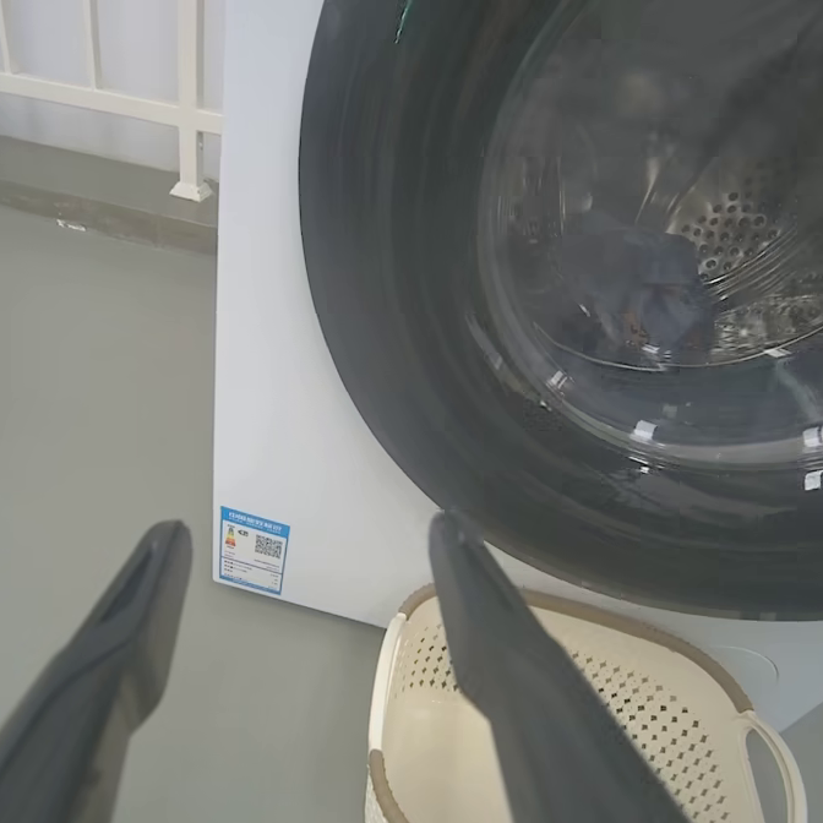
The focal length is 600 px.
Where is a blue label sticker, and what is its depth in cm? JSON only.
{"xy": [254, 551], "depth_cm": 55.6}
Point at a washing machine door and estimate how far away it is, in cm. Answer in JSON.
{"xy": [390, 404], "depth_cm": 37.5}
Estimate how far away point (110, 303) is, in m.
1.00
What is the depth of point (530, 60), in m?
0.29
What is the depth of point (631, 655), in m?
0.48
